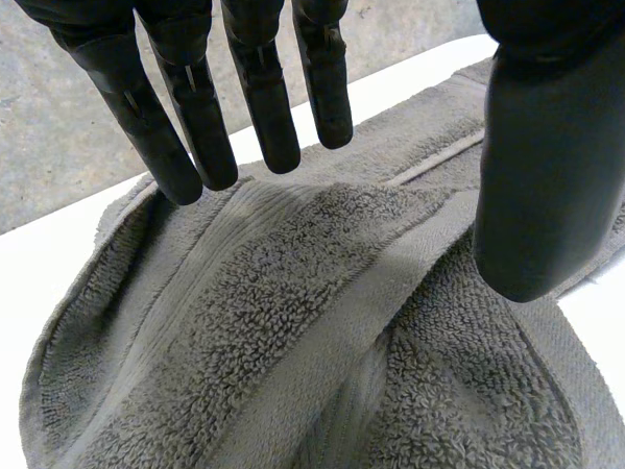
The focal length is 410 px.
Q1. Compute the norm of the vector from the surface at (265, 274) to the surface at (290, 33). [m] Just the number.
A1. 0.63

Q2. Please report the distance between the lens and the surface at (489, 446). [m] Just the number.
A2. 0.09

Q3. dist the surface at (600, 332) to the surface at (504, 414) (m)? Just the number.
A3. 0.07

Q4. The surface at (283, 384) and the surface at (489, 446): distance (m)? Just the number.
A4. 0.05

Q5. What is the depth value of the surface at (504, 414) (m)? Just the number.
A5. 0.10

